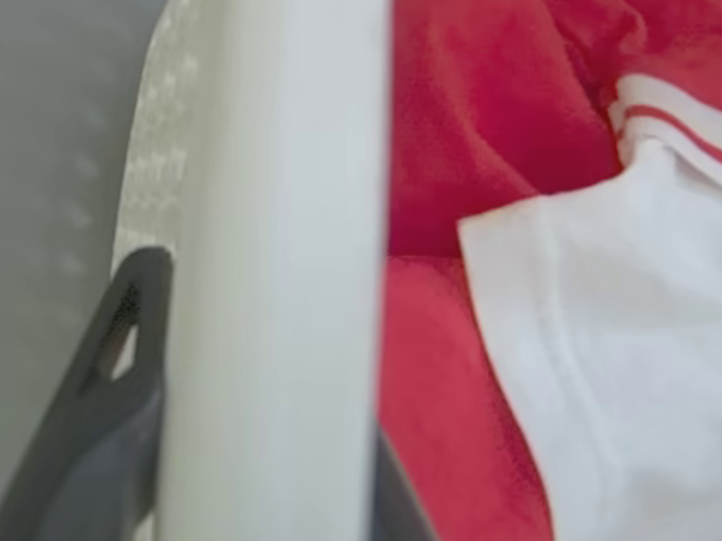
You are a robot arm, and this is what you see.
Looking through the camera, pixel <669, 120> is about six inches away.
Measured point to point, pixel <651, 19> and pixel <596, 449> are three inches apart.
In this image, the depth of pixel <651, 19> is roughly seven inches.
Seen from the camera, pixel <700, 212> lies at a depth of six inches.
